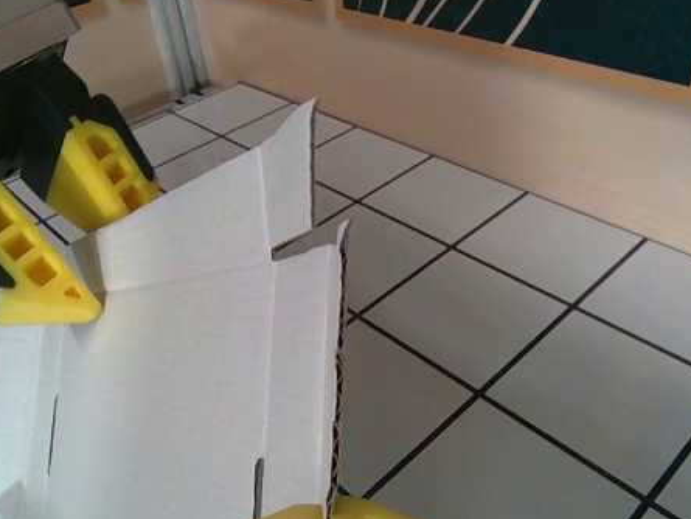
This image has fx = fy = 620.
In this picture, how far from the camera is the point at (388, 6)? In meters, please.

0.537 m.

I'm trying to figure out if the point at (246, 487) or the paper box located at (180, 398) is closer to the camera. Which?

The point at (246, 487).

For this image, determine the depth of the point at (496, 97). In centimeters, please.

50.0 cm.

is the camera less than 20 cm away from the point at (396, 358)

No.

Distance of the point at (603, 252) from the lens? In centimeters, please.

44.8 cm.

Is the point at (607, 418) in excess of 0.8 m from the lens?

No.

